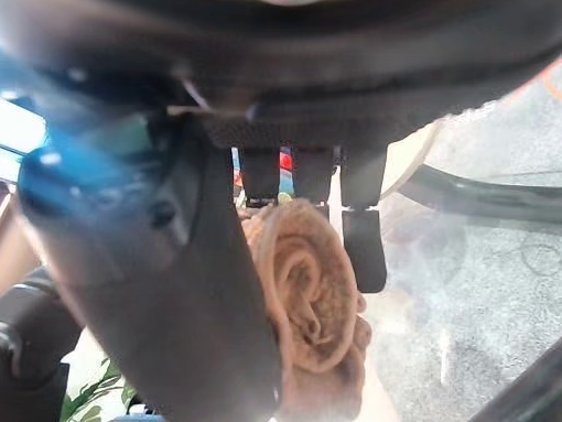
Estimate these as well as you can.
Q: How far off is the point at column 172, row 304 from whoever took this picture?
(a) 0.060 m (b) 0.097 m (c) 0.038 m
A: a
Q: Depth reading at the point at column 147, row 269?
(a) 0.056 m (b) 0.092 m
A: a
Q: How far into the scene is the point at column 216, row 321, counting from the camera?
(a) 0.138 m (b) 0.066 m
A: b
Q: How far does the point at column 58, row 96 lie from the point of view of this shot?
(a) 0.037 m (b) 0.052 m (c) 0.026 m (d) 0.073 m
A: b
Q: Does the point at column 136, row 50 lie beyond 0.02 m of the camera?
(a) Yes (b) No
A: a
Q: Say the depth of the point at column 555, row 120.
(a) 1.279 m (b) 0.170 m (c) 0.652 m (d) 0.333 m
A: c
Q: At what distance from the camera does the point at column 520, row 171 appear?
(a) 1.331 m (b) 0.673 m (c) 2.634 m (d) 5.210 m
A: b
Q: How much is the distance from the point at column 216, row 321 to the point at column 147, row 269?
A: 0.019 m.
